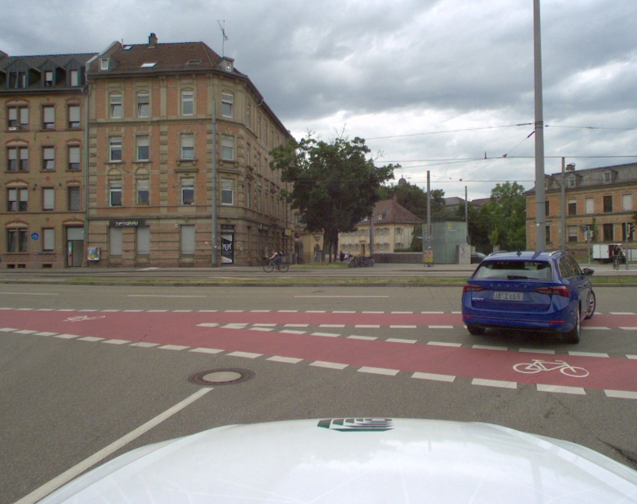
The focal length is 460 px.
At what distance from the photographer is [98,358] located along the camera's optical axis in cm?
688

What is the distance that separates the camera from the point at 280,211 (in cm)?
5242

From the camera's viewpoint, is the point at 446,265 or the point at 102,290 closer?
the point at 102,290

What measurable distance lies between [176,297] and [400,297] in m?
7.23

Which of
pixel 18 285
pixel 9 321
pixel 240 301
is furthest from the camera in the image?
pixel 18 285

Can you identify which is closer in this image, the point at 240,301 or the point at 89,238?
the point at 240,301

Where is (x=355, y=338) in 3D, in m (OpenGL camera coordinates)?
(0.65, -1.43, -7.68)

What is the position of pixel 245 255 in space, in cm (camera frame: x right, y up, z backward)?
(-594, -24, -3851)

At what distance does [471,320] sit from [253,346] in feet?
11.2

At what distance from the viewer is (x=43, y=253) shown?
38319mm

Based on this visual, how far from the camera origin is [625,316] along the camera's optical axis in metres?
9.12

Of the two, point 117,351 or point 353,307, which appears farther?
point 353,307

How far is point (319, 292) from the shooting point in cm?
1530

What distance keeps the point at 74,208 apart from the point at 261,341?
36.3 metres

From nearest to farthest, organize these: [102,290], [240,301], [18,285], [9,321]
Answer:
[9,321] → [240,301] → [102,290] → [18,285]

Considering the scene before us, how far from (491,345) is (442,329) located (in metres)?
1.41

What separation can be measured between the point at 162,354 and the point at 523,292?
536 centimetres

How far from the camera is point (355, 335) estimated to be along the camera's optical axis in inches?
313

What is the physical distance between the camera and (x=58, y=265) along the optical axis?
38151 millimetres

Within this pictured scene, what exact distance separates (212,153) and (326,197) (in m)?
9.56

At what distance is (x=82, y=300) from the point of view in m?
14.9

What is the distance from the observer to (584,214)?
221 feet

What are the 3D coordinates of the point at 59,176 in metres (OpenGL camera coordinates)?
(-20.73, 6.09, -38.23)
